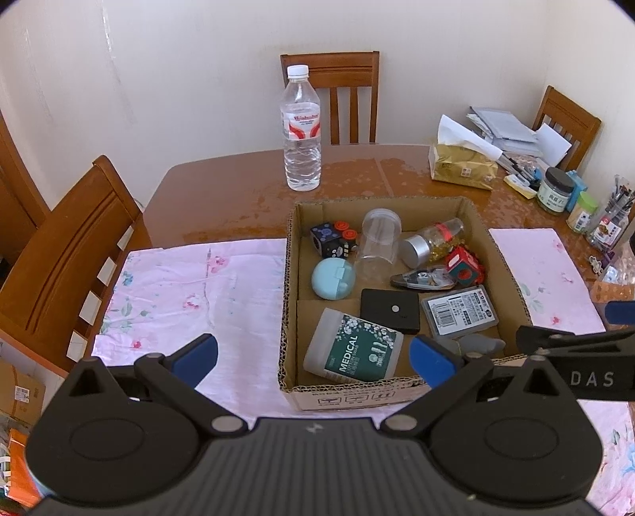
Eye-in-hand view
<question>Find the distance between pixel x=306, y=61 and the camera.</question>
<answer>94.0 cm.</answer>
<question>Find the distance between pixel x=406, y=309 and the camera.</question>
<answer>31.9 cm.</answer>
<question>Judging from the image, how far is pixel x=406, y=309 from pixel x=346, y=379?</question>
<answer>11.2 cm.</answer>
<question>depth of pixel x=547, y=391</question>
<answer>6.5 cm.</answer>
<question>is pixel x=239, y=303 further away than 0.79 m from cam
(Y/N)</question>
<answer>N.</answer>
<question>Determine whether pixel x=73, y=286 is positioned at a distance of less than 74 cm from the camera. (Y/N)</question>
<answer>Y.</answer>
